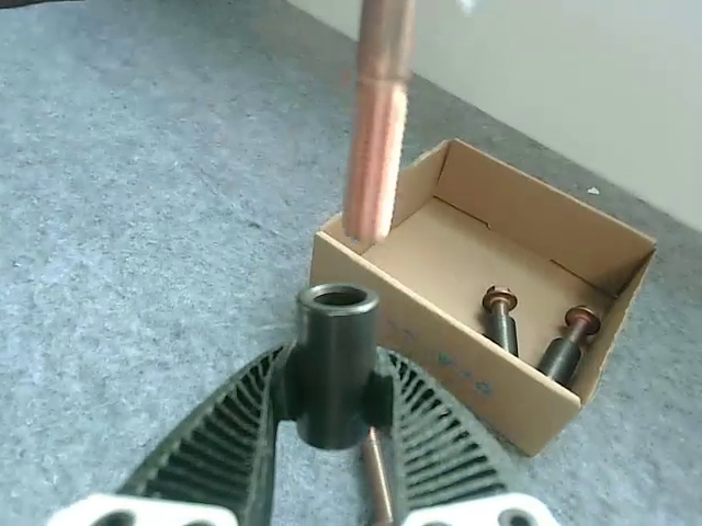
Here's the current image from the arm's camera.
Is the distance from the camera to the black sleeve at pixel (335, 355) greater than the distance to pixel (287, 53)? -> No
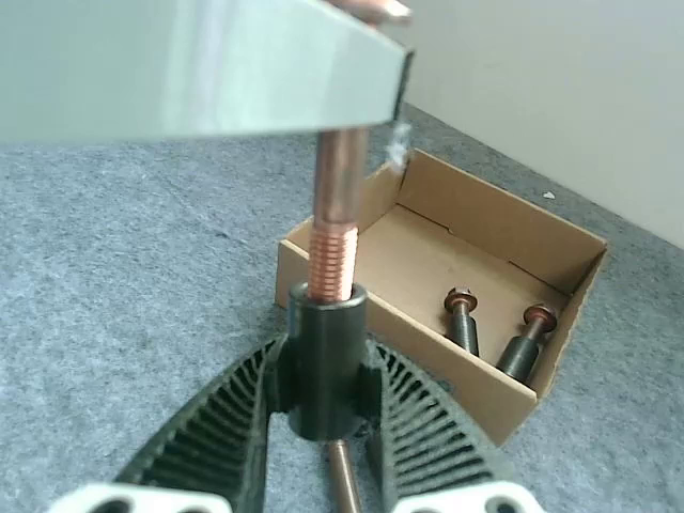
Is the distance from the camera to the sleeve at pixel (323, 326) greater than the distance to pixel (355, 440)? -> No
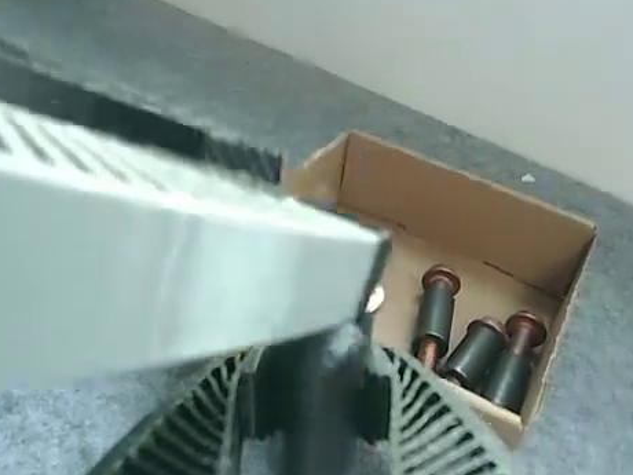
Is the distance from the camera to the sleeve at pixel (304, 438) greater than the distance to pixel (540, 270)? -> No
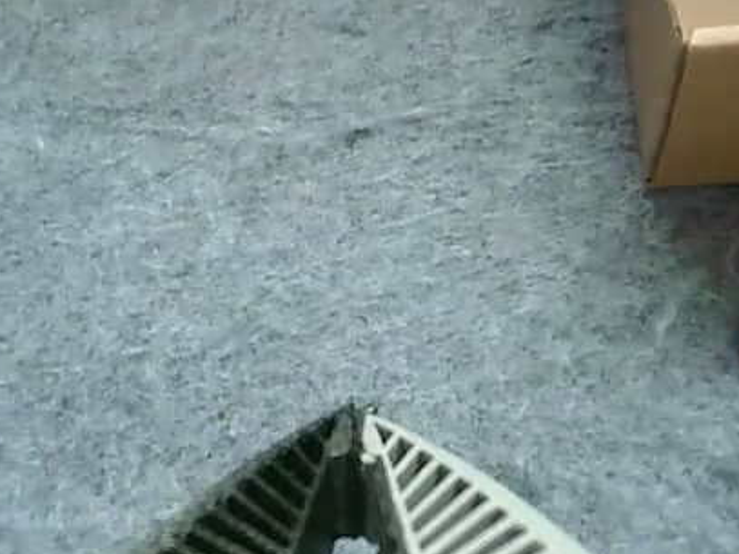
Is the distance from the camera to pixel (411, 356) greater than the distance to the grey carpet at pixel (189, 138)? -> No
